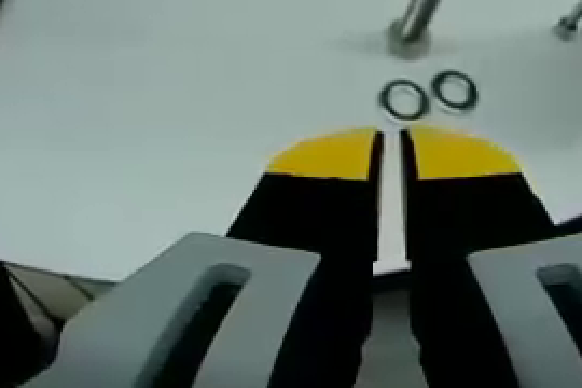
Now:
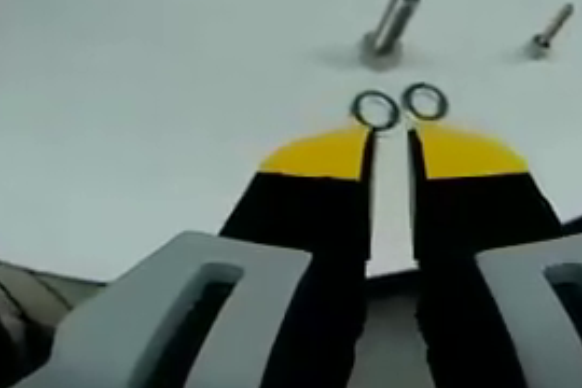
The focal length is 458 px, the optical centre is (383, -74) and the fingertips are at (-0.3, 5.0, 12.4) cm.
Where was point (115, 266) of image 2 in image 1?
[126, 268]
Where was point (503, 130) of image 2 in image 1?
[507, 126]
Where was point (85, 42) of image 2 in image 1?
[106, 42]
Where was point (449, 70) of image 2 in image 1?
[478, 56]
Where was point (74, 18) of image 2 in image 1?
[95, 18]
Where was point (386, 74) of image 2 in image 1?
[415, 62]
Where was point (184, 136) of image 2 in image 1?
[207, 134]
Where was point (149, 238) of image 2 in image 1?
[161, 240]
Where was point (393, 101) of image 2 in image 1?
[422, 90]
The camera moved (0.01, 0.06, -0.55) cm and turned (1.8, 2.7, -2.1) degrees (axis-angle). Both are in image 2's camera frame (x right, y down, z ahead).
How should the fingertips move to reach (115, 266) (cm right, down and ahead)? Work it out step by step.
Same point in image 1: (126, 268)
Lens distortion: too large to triangulate
Depth ≈ 16.1 cm
Right of the camera ≈ -14.3 cm
Down from the camera ≈ 18.1 cm
From the fingertips = (right, down, depth) − fingertips = (-14.3, 18.1, 16.1) − (-0.3, 5.0, 12.4) = (-14.0, 13.1, 3.7) cm
Between the fingers? no
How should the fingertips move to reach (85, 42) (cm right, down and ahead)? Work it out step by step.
Same point in image 1: (106, 42)
Lens distortion: too large to triangulate
Depth ≈ 26.2 cm
Right of the camera ≈ -20.7 cm
Down from the camera ≈ 8.0 cm
From the fingertips = (right, down, depth) − fingertips = (-20.7, 8.0, 26.2) − (-0.3, 5.0, 12.4) = (-20.4, 3.0, 13.8) cm
Between the fingers? no
